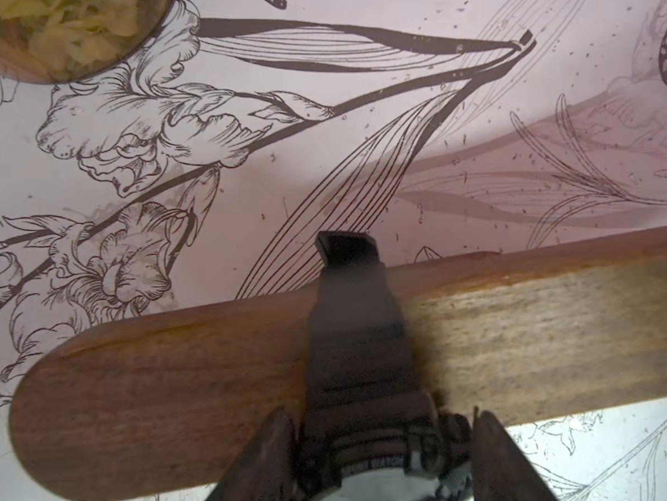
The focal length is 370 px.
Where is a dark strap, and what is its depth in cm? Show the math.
Position in the image: (362, 364)
Endpoints: (309, 321), (401, 319)
Size in the image = sqrt((401 - 309)**2 + (321 - 319)**2) = 92 px
True size ~ 2.6 cm
Distance = focal length * true size / size in the image = 370 * 2.6 / 92 = 10.5 cm
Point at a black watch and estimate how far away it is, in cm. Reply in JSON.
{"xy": [384, 466], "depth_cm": 8.6}
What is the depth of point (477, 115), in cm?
20.9
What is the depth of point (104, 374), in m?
0.108
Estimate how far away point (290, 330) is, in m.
0.109
